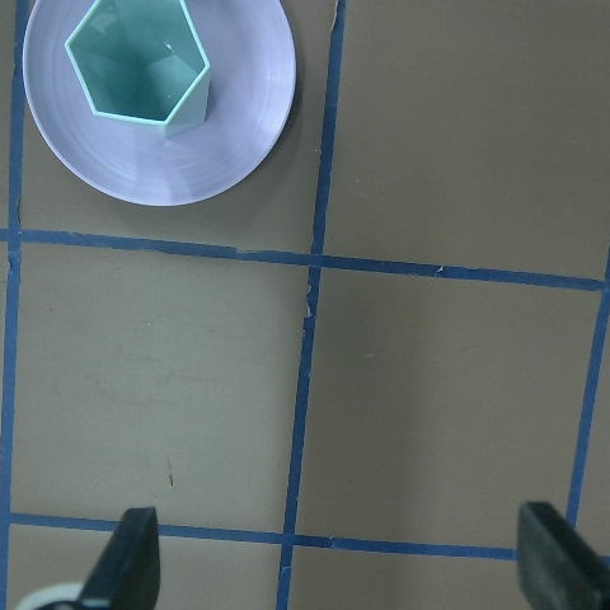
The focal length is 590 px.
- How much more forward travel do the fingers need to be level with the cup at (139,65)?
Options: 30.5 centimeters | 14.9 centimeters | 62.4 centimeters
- 30.5 centimeters
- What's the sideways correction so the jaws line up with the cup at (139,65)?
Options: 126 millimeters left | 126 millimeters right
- 126 millimeters left
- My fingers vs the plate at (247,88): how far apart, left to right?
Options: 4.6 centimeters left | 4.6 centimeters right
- 4.6 centimeters left
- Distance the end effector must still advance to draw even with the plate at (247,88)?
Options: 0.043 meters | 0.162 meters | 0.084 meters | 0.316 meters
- 0.316 meters
